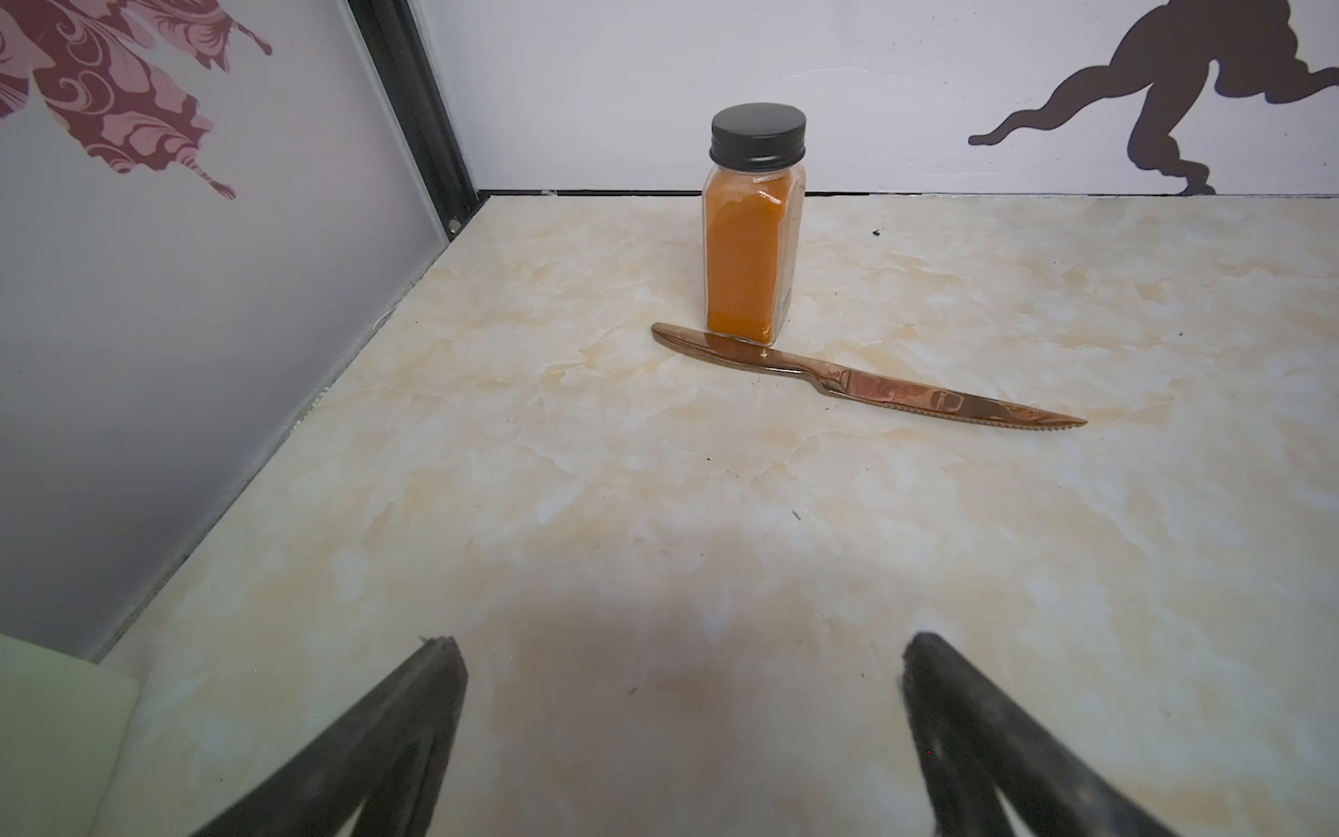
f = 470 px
If the photo is cropped starting at the lower edge, would the jar seen at (755,181) be removed before the brown knife seen at (839,381)? Answer: no
In a NumPy image array indexed as img[row, col] with row 0 at the top, is the row index of the brown knife seen at (839,381) smaller than that of the jar seen at (755,181)? Answer: no
